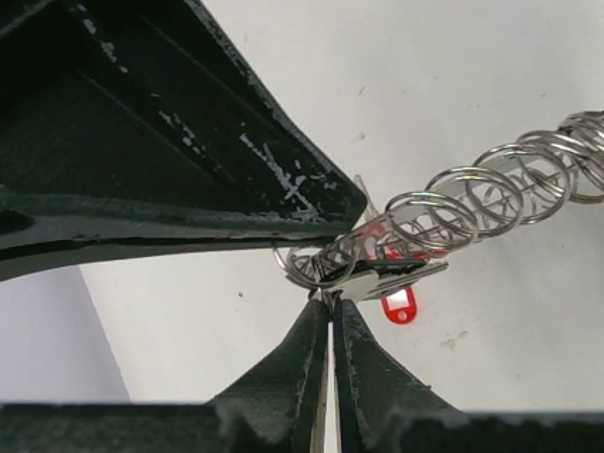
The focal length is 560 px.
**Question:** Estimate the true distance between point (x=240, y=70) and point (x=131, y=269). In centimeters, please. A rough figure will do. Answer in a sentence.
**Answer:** From point (x=240, y=70) to point (x=131, y=269) it is 56 cm.

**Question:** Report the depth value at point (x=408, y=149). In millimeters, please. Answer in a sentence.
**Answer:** Relative to the camera, point (x=408, y=149) sits at a depth of 350 mm.

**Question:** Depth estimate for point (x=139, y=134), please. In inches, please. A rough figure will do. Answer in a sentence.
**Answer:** The distance between the lens and point (x=139, y=134) is 5 in.

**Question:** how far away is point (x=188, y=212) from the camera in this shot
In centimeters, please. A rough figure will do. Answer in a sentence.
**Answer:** From the lens, point (x=188, y=212) is about 12 cm away.

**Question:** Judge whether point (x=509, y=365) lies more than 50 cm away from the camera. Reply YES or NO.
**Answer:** NO

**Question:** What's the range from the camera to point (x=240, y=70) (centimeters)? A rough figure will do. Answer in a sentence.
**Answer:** Measured from the camera, point (x=240, y=70) is 13 cm away.

